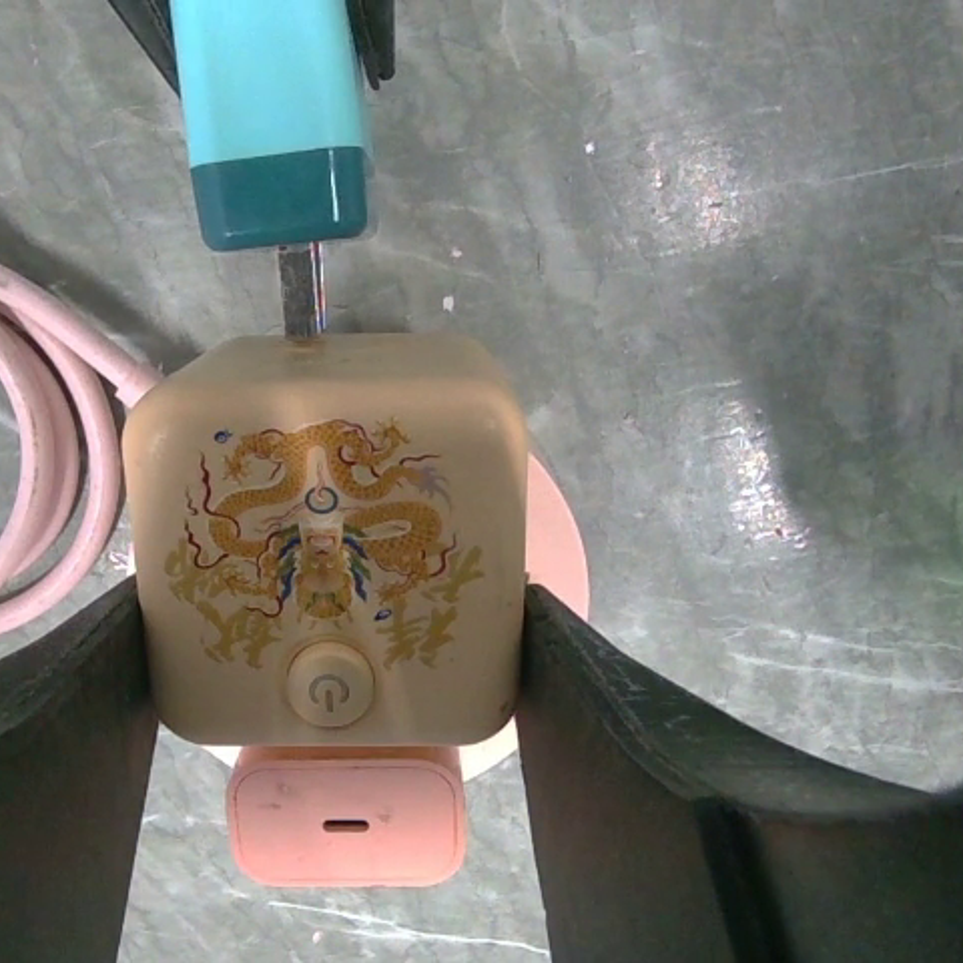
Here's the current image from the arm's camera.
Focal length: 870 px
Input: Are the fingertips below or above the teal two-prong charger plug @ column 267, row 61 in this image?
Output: below
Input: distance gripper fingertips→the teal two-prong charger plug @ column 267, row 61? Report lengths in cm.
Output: around 8.4 centimeters
